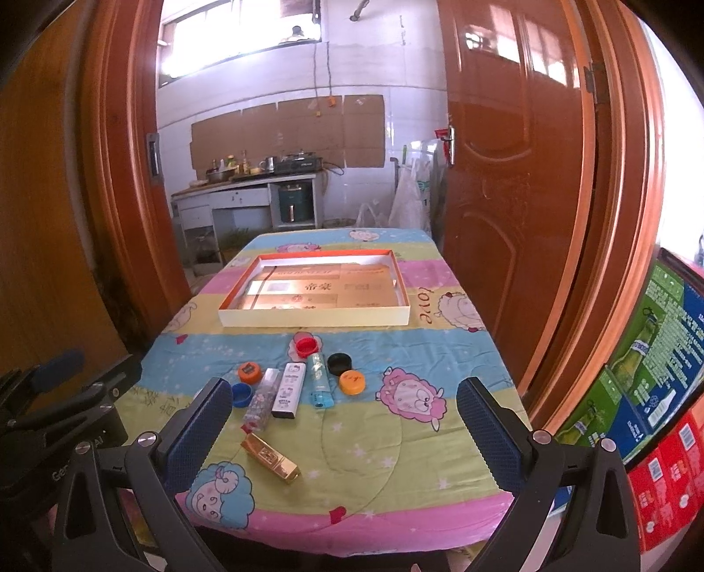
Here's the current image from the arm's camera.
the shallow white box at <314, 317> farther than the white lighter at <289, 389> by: 105 millimetres.
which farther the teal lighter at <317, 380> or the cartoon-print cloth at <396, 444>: The teal lighter.
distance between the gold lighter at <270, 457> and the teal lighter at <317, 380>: 109 millimetres.
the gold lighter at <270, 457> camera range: 216 millimetres.
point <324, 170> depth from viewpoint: 2053 millimetres.
